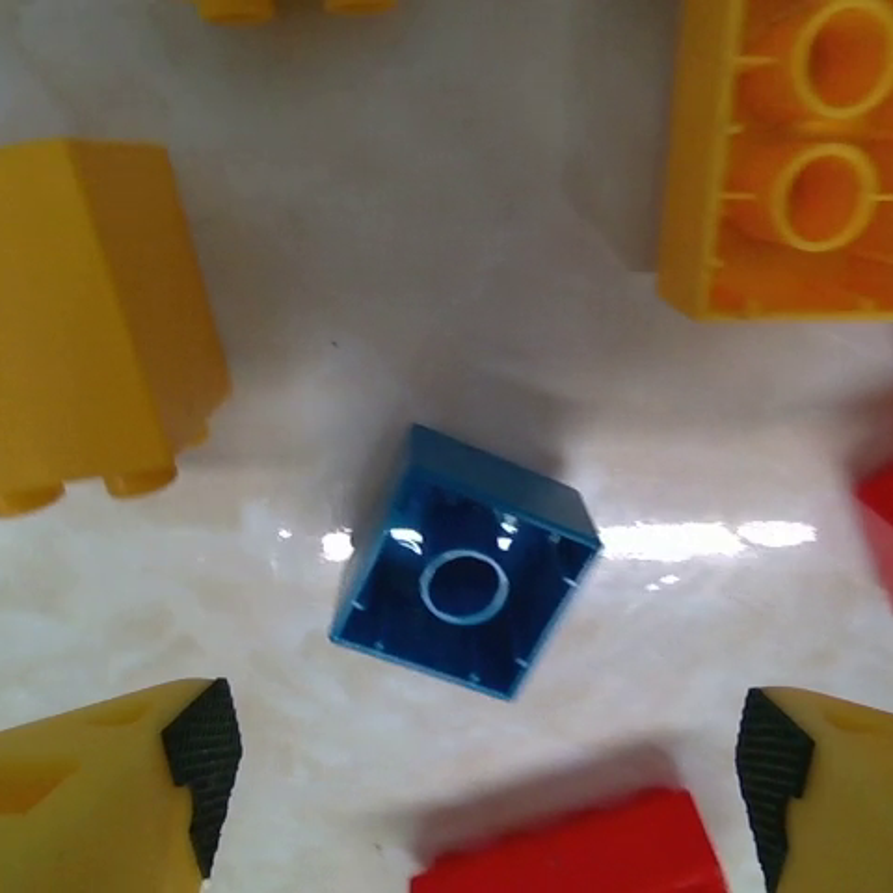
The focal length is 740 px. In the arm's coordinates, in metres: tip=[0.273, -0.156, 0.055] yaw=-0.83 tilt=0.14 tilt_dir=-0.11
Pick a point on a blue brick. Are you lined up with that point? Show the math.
Blue brick: at (464, 586)
Where the gripper would land: (474, 628)
Error right in the picture ≈ -0.002 m
Error up in the picture ≈ 0.006 m
Picture right, in the arm's axes = (cos(yaw), sin(yaw)) = (cos(-0.83), sin(-0.83)) = (0.675, -0.738)
Picture up, in the arm's axes = (-sin(yaw), cos(yaw)) = (0.738, 0.675)
Move = error right * picture right + error up * picture up = -0.002 * (0.675, -0.738) + 0.006 * (0.738, 0.675) = (0.003, 0.006) m
Target = tip + move = (0.273, -0.156) + (0.003, 0.006) = (0.276, -0.150) m
Distance to move = sqrt(0.003^2 + 0.006^2) = 0.007 m
Lined up (within 0.02 m)? 0.007 < 0.02, so yes
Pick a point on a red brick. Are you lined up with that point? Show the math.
Red brick: at (575, 854)
Where the gripper would land: (474, 628)
Error right in the picture ≈ 0.022 m
Error up in the picture ≈ -0.063 m
Picture right, in the arm's axes = (cos(yaw), sin(yaw)) = (cos(-0.83), sin(-0.83)) = (0.675, -0.738)
Picture up, in the arm's axes = (-sin(yaw), cos(yaw)) = (0.738, 0.675)
Move = error right * picture right + error up * picture up = 0.022 * (0.675, -0.738) + (-0.063) * (0.738, 0.675) = (-0.032, -0.059) m
Target = tip + move = (0.273, -0.156) + (-0.032, -0.059) = (0.241, -0.215) m
Distance to move = sqrt((-0.032)^2 + (-0.059)^2) = 0.067 m
Lined up (within 0.02 m)? 0.067 >= 0.02, so no
